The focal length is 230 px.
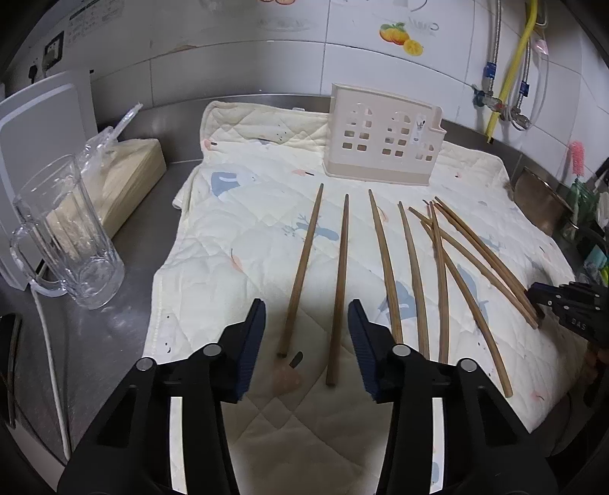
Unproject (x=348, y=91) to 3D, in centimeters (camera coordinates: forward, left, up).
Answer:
(26.1, -5.5, 20.6)

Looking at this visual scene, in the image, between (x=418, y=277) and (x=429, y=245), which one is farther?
(x=429, y=245)

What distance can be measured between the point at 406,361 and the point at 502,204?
0.523 meters

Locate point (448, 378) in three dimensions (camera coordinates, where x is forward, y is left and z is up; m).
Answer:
(0.062, -0.051, -0.047)

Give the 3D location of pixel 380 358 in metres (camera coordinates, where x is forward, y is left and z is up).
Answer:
(0.074, -0.027, -0.040)

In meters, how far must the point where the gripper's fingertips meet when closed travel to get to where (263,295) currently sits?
0.067

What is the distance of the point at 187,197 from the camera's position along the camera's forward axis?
0.260 metres

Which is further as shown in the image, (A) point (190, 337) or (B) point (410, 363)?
(A) point (190, 337)

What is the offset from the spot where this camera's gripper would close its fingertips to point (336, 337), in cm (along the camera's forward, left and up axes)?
(3.3, -2.2, -3.3)

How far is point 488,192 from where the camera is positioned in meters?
0.412

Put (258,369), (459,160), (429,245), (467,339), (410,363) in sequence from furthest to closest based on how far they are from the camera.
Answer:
(459,160), (429,245), (467,339), (258,369), (410,363)

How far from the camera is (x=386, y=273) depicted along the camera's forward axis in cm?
21.3

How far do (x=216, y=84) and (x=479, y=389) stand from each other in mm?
495

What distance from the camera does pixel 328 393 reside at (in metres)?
0.132

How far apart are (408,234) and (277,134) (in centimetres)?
27.1

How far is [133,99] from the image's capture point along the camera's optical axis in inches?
11.85

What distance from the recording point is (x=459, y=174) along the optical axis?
43.9 cm

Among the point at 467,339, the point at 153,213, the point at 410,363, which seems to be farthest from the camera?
the point at 153,213

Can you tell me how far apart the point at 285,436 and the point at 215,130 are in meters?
0.426

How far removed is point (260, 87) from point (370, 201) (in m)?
0.289

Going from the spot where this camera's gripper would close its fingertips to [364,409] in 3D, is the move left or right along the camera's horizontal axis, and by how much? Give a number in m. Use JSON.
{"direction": "right", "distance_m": 0.038}

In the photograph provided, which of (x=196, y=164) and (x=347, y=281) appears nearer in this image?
(x=347, y=281)

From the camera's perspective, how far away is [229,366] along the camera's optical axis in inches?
2.83

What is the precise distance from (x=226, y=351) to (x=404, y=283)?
17.8cm

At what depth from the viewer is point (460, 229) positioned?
278 mm

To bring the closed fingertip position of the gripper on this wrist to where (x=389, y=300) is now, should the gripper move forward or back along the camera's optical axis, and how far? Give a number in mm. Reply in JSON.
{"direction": "forward", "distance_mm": 60}

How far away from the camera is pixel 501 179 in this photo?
0.461 meters
